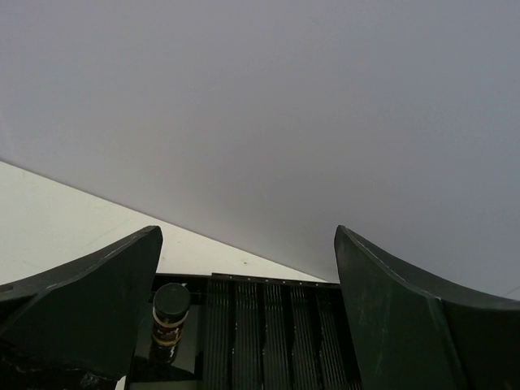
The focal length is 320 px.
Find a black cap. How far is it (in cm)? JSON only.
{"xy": [172, 298], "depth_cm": 35.5}
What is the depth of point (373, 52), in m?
0.30
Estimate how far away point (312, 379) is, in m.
0.43
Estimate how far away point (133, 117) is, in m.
0.42
